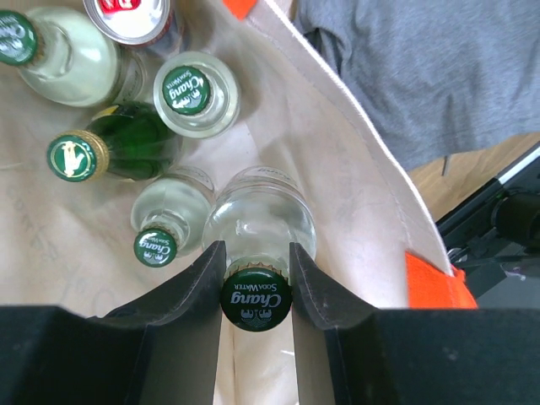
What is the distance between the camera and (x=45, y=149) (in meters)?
0.237

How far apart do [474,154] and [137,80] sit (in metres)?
0.384

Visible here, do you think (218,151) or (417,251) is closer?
(417,251)

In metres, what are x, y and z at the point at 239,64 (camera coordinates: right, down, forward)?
(-0.028, -0.121, 0.281)

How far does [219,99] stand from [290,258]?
0.139 m

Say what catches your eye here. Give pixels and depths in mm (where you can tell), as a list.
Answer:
- red can (131, 15): 205 mm
- clear soda-water bottle (256, 298)

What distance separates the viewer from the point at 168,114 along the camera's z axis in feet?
0.756

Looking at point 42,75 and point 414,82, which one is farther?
point 414,82

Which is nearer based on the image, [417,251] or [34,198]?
[417,251]

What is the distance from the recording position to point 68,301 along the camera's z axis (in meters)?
0.194

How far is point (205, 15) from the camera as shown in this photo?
0.277m

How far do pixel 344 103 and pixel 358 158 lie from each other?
50 mm

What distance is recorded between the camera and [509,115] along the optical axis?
305 millimetres

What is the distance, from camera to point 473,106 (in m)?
0.307

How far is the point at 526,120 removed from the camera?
0.319 meters

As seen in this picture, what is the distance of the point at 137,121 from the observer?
24.3 cm

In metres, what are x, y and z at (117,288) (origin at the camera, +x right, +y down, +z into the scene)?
(-0.106, 0.056, 0.224)

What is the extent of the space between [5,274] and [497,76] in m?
0.400
